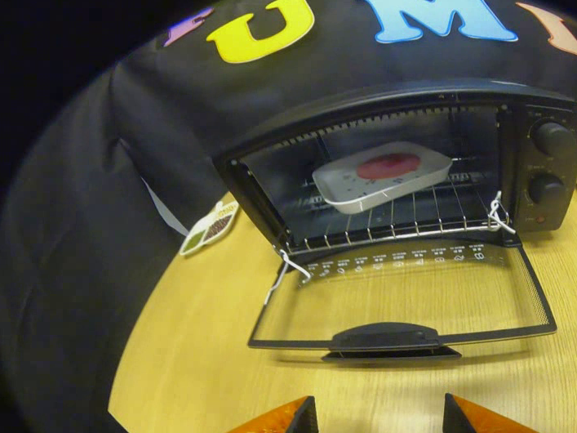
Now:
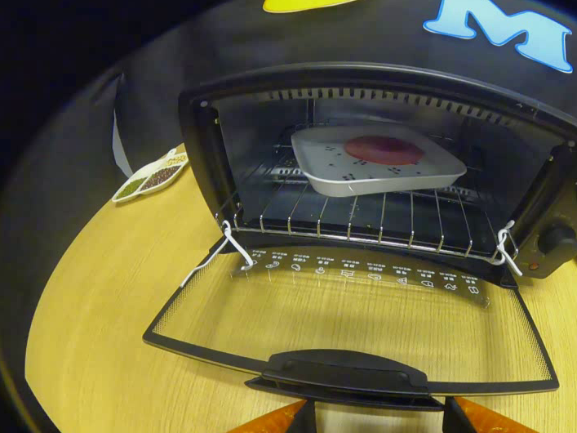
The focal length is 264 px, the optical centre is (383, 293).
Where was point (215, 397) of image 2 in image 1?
[292, 378]
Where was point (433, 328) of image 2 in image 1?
[463, 292]
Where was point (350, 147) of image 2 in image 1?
[361, 171]
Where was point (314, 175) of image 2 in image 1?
[336, 201]
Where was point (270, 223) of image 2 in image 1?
[314, 242]
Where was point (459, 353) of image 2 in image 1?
[488, 308]
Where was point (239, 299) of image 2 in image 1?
[305, 302]
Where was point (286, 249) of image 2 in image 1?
[331, 258]
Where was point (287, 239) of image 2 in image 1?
[329, 251]
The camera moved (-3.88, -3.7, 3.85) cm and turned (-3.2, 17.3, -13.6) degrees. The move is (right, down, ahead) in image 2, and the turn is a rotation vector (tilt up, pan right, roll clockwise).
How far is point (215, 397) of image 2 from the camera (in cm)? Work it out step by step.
Match in image 1: (292, 378)
Lens distortion: too large to triangulate
Depth by eye ≈ 14.2 cm
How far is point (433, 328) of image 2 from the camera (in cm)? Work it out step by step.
Match in image 1: (463, 292)
Lens distortion: too large to triangulate
Depth by eye ≈ 20.2 cm
